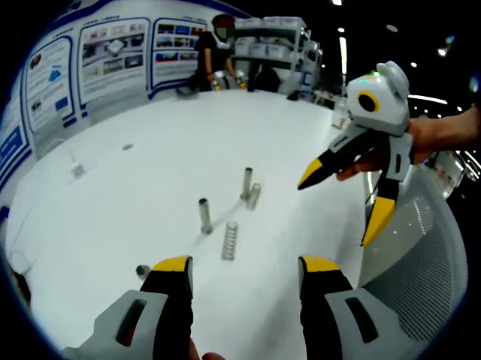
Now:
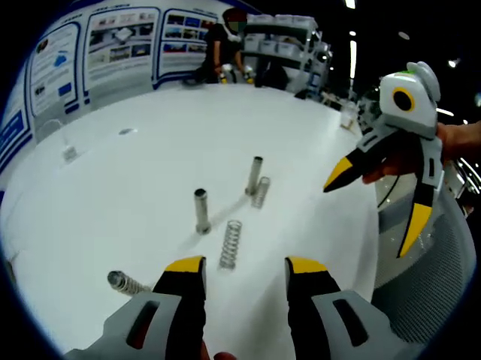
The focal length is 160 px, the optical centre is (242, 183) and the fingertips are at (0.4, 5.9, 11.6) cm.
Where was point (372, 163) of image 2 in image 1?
[344, 162]
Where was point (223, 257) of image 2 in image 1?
[224, 252]
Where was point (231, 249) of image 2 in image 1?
[231, 245]
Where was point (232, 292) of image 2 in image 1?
[232, 283]
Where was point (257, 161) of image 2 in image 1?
[248, 171]
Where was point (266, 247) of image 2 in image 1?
[259, 242]
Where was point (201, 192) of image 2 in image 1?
[204, 201]
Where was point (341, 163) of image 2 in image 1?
[313, 164]
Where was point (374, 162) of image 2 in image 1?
[346, 161]
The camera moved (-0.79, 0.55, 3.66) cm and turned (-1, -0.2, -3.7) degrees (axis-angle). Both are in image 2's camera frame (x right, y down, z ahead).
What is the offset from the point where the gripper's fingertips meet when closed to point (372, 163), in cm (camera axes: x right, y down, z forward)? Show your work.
Same point in image 1: (344, 162)
Lens distortion: too large to triangulate
Depth by eye ≈ 14.3 cm
Right of the camera ≈ 15.4 cm
Down from the camera ≈ -2.4 cm
Offset = (right, down, depth) − fingertips = (15.4, -2.4, 14.3) − (0.4, 5.9, 11.6) = (15.0, -8.3, 2.7) cm
Between the fingers? no
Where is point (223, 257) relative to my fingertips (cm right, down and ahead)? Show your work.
Same point in image 1: (224, 252)
Lens distortion: small
Corrected for the turn = (224, 252) rotated by (1, 0.2, 3.7) degrees = (220, 247)
Parallax in y = 247 − 257 = -10 px
Pixels from centre = 247 − 183 = 64 px
Depth = (focal length × move down − pixels from centre × move ahead) / parallax = (160 × 0.55 − 64 × 3.66) / (-10) = (88 − 234.24) / (-10) = -146.24 / (-10) = 14.6 cm
Right of the camera ≈ -1.9 cm
Down from the camera ≈ 7.4 cm
Offset = (right, down, depth) − fingertips = (-1.9, 7.4, 14.6) − (0.4, 5.9, 11.6) = (-2.3, 1.5, 3.0) cm
Between the fingers? no
